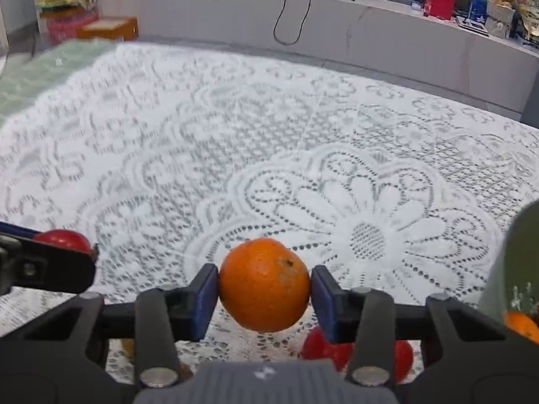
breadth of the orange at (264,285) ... 3.9 cm
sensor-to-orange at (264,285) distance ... 13.3 cm
